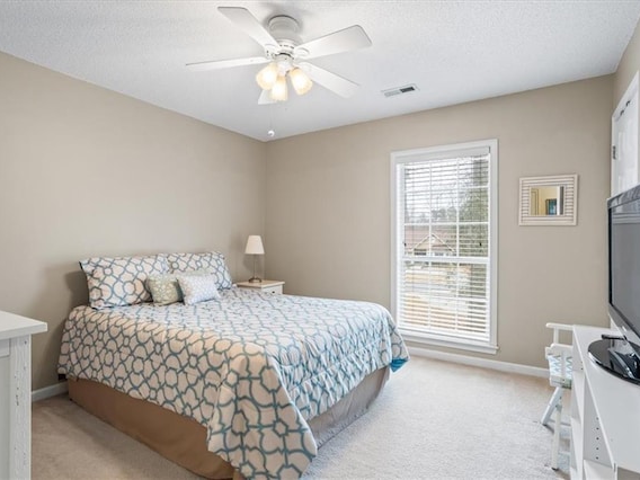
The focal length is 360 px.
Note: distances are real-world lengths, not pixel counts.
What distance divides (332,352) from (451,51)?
2.21 metres

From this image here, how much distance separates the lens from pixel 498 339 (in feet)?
11.2

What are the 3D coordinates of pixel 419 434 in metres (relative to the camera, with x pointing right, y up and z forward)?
(0.64, -1.26, 2.34)

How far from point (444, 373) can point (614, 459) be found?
2750 mm

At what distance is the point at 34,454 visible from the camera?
2103 millimetres

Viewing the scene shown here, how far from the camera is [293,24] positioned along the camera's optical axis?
2.18 meters

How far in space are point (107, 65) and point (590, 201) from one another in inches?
158

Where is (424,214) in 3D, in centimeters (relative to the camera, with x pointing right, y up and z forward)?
(112, 27, 390)

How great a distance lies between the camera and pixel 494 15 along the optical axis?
2.13 meters

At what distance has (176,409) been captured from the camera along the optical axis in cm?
196

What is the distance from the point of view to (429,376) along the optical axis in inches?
129

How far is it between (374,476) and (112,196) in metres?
3.04

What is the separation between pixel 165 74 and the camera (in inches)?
116

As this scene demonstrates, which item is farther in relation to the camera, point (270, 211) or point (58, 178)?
point (270, 211)

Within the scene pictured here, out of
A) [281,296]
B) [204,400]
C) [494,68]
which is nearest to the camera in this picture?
[204,400]

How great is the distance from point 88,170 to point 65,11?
1334 millimetres

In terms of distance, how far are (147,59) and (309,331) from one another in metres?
2.30

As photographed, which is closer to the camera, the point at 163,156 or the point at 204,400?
the point at 204,400

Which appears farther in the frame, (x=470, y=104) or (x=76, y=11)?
(x=470, y=104)

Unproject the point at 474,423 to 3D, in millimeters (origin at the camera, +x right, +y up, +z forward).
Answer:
(1061, -1254, 2479)

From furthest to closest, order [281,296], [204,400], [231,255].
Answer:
[231,255]
[281,296]
[204,400]

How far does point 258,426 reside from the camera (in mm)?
1704

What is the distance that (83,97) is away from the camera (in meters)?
3.07
